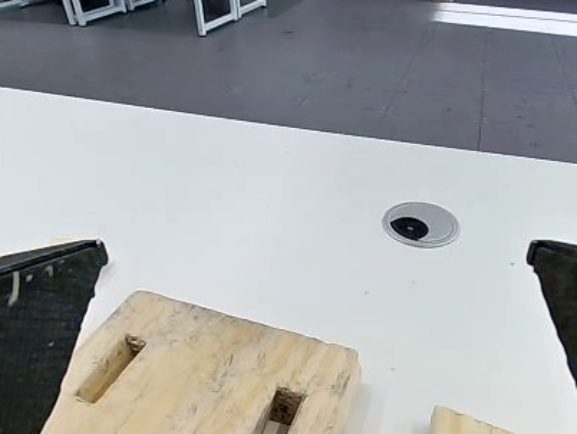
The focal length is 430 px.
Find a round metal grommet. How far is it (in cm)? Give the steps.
Position in the image: (419, 224)
Opposite edges: (383, 224), (458, 224)
Apparent size = 458 - 383 = 75 px
Actual size ~ 5.7 cm
Depth = focal length * actual size / apparent size = 430 * 5.7 / 75 = 32.7 cm
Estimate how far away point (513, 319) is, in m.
0.26
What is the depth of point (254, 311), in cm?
27.2
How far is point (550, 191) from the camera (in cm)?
36.9
